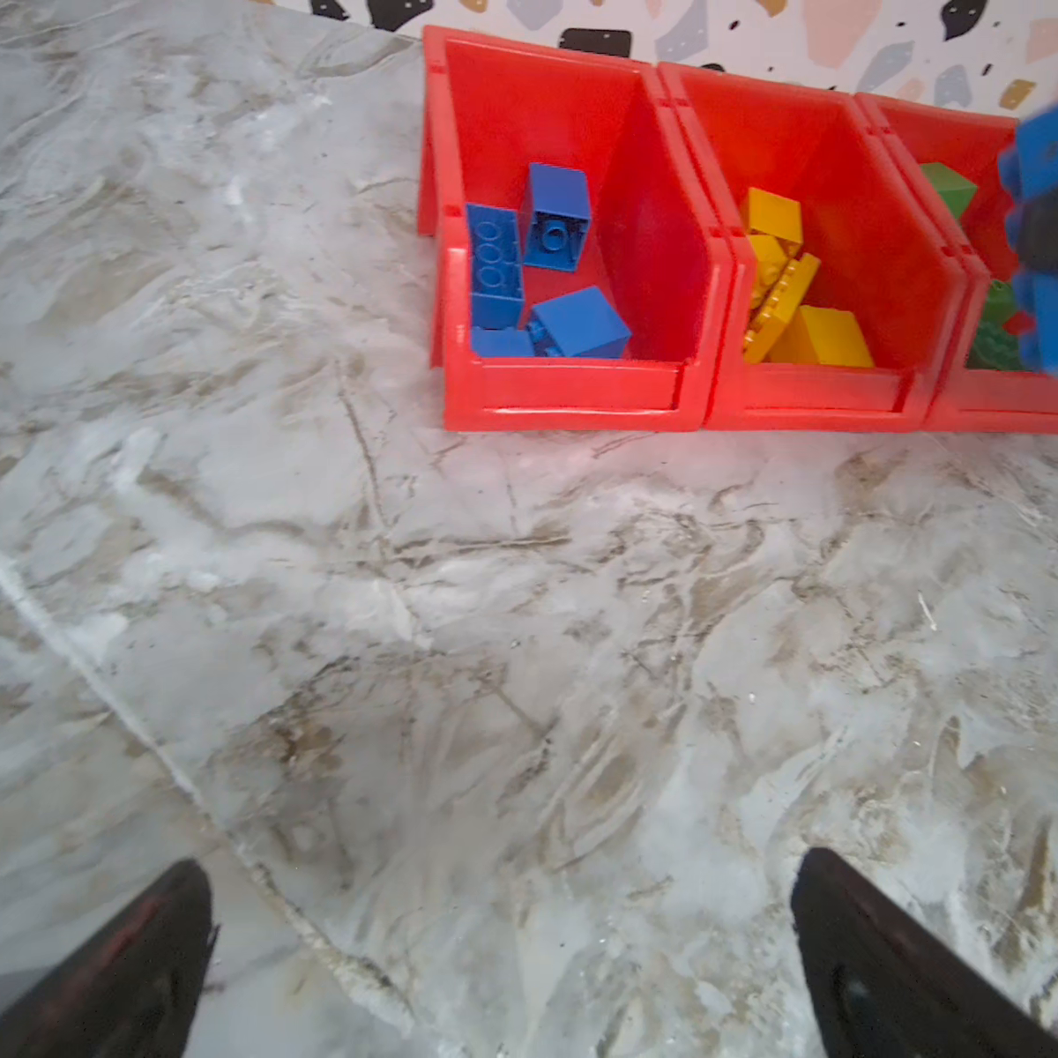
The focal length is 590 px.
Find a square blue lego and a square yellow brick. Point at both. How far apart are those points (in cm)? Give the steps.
Square blue lego: at (554, 204), depth: about 31.2 cm
Square yellow brick: at (824, 336), depth: about 30.6 cm
Difference in the image plane: about 15.5 cm
Depth difference = 31.2 - 30.6 = 0.6 cm
Total distance = sqrt(difference in the image plane^2 + depth difference^2) = sqrt(15.5^2 + 0.6^2) = 15.5 cm
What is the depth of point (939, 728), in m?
0.261
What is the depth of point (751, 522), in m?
0.291
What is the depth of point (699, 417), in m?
0.269
